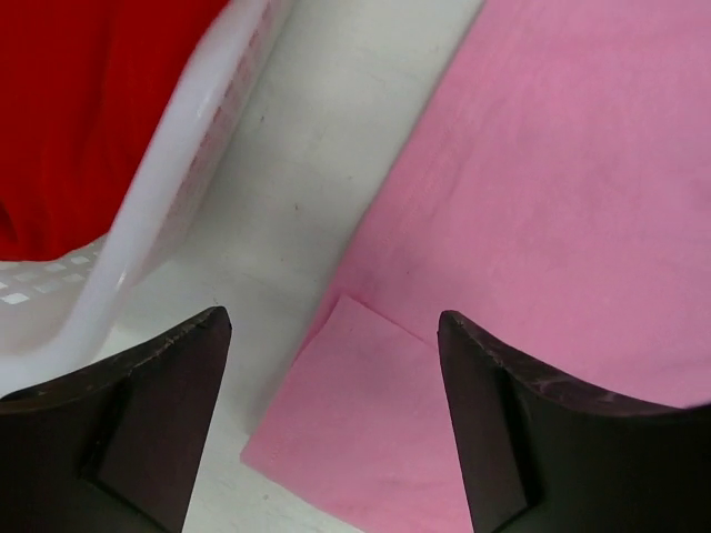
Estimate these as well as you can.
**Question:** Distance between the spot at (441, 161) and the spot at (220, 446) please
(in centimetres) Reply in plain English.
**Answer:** Straight-line distance, the spot at (441, 161) to the spot at (220, 446): 19.4 centimetres.

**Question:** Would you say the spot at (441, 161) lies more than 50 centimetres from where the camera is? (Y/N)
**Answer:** N.

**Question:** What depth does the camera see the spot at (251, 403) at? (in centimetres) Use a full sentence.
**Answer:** From the lens, the spot at (251, 403) is about 23.7 centimetres away.

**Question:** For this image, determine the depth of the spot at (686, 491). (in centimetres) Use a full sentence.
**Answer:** From the viewpoint of this photo, the spot at (686, 491) is 4.5 centimetres away.

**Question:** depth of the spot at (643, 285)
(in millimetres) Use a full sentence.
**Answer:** The depth of the spot at (643, 285) is 206 millimetres.

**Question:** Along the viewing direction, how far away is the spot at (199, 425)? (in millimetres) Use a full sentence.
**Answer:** The depth of the spot at (199, 425) is 123 millimetres.

